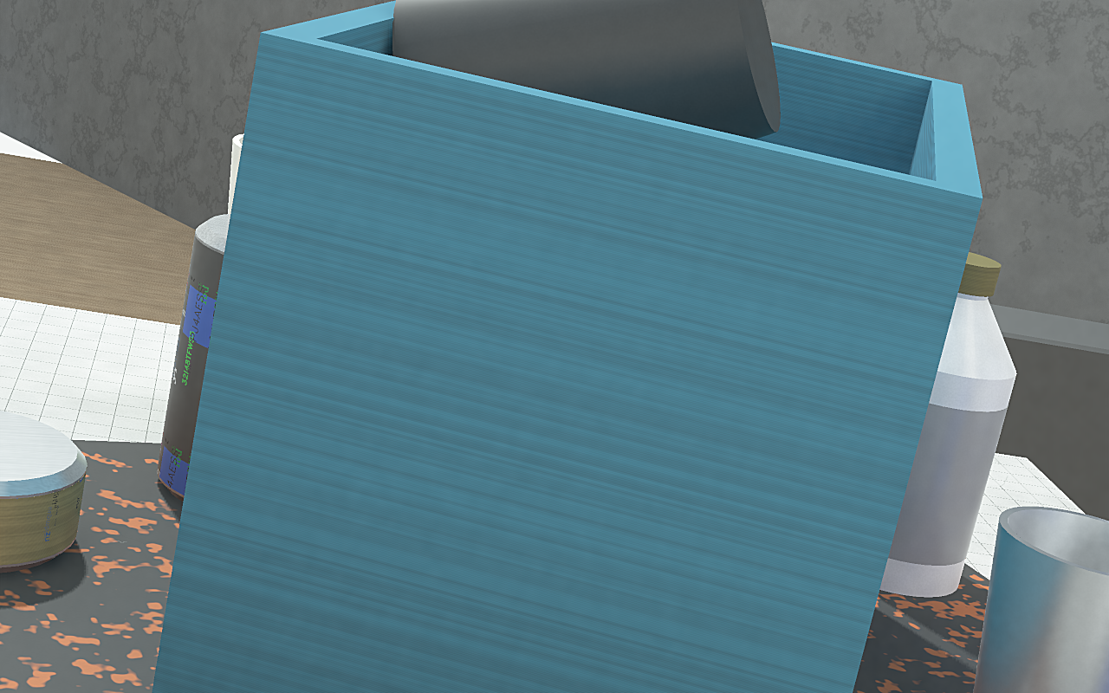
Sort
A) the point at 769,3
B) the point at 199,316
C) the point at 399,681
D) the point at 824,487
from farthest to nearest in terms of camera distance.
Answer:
the point at 769,3 → the point at 199,316 → the point at 399,681 → the point at 824,487

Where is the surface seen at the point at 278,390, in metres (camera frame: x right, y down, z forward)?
(-0.079, 0.012, 0.576)

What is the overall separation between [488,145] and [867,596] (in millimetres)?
163

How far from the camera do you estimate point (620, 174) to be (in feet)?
1.79

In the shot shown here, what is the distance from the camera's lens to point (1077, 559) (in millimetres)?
744

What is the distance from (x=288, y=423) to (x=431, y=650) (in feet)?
0.26

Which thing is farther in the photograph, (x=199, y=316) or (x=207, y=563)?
(x=199, y=316)

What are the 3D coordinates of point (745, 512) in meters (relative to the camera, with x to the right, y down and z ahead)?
(0.053, 0.046, 0.560)

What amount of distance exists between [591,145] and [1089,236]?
8.816 feet

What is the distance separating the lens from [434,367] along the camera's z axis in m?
0.57

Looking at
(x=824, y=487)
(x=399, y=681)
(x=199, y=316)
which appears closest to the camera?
(x=824, y=487)

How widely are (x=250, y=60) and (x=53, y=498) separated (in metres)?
3.94

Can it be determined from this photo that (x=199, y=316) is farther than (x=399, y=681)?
Yes

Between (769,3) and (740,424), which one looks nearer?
(740,424)

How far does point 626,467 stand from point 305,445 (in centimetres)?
9.3

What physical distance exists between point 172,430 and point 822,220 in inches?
14.01

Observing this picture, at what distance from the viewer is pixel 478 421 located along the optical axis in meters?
0.57

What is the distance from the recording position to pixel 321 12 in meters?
4.37

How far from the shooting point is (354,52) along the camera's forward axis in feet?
1.82

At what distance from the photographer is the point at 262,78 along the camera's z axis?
55.7 centimetres

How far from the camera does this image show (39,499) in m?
0.71

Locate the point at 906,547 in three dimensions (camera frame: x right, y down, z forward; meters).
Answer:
(0.152, 0.086, 0.870)

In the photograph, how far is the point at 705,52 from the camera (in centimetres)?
62.4
